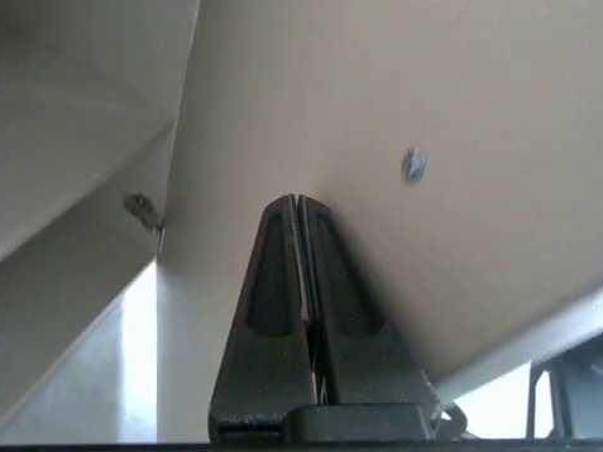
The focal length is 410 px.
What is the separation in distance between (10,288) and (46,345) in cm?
9.5

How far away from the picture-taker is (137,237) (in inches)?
24.49

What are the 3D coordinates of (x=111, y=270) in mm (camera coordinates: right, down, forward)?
(-280, 66, 584)

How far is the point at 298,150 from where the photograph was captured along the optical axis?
0.489ft

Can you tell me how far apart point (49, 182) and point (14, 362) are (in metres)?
0.276

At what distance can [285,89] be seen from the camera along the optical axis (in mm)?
165

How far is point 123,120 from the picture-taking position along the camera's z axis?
16.39 inches

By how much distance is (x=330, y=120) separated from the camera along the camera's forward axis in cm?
13.0

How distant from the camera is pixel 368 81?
0.115 meters

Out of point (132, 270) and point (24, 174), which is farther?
point (132, 270)

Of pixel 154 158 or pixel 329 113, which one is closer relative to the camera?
pixel 329 113

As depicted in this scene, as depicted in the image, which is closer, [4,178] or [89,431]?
[4,178]

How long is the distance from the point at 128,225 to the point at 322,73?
541mm

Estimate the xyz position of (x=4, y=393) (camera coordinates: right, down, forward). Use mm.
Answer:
(-343, 194, 440)

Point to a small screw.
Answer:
[414,163]

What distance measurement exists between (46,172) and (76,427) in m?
0.419

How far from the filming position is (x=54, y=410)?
21.94 inches

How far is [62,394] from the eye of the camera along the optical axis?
573 millimetres
